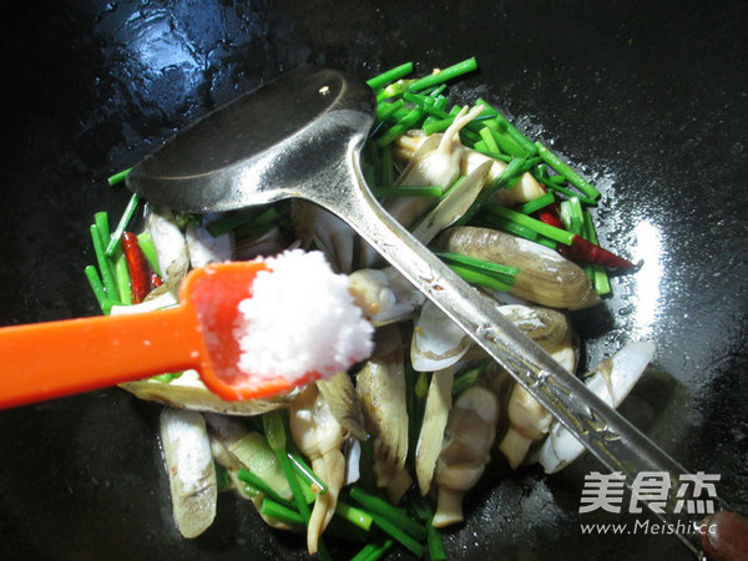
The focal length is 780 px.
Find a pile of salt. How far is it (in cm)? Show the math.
Position in the image: (301, 321)
Endpoints: (239, 311), (373, 330)
Apparent size = √((373 - 239)² + (330 - 311)²) = 135 px
Physical size ≈ 3.5 cm
Distance from the camera = focal length · physical size / apparent size = 780 · 3.5 / 135 = 20.2 cm
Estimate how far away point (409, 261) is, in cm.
25.2
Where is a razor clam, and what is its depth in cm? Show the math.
Position in the image: (387, 412)
Endpoints: (382, 328), (393, 503)
Apparent size = √((393 - 382)² + (503 - 328)²) = 175 px
Physical size ≈ 6.6 cm
Distance from the camera = focal length · physical size / apparent size = 780 · 6.6 / 175 = 29.4 cm
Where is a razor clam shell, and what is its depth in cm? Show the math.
Position in the image: (201, 397)
Endpoints: (120, 385), (286, 405)
Apparent size = √((286 - 120)² + (405 - 385)²) = 167 px
Physical size ≈ 6.3 cm
Distance from the camera = focal length · physical size / apparent size = 780 · 6.3 / 167 = 29.4 cm
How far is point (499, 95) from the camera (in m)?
0.35
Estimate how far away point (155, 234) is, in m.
0.32
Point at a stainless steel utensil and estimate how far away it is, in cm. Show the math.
Position in the image: (327, 172)
Endpoints: (212, 112), (701, 516)
Apparent size = √((701 - 212)² + (516 - 112)²) = 634 px
Physical size ≈ 23.2 cm
Distance from the camera = focal length · physical size / apparent size = 780 · 23.2 / 634 = 28.5 cm
